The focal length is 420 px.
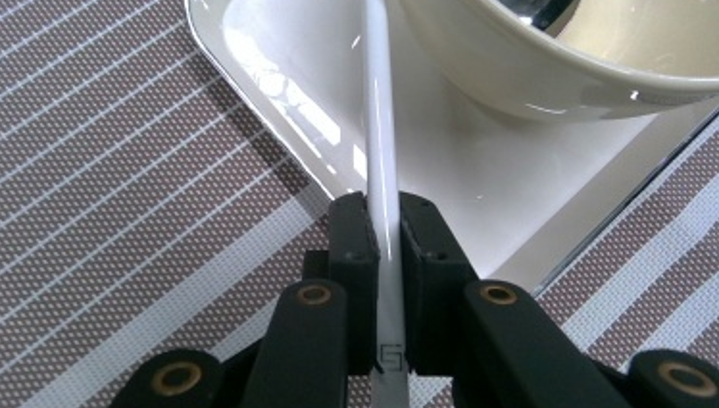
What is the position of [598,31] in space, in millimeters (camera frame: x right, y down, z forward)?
(84, -61, 150)

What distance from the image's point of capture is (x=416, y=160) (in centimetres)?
14.5

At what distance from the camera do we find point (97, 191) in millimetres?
133

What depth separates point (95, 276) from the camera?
12.8cm

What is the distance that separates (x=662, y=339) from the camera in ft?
0.478

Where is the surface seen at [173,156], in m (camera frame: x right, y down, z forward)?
(-0.063, -0.016, 0.138)

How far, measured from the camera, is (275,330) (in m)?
0.062

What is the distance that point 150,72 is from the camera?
0.465ft

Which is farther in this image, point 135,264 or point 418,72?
point 418,72

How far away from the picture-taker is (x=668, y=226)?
0.153 metres

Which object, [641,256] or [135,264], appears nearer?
[135,264]

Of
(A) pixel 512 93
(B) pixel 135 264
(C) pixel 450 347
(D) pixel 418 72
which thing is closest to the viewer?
(C) pixel 450 347

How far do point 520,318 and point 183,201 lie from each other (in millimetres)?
110

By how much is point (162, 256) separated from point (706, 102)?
0.191 metres

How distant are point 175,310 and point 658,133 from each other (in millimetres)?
174

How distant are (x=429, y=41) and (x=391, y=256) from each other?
6.4 cm

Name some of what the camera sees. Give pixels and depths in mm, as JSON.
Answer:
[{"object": "bowl", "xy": [550, 60], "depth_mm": 87}, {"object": "plate", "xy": [250, 39], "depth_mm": 146}]

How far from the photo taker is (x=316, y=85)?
14.6 cm
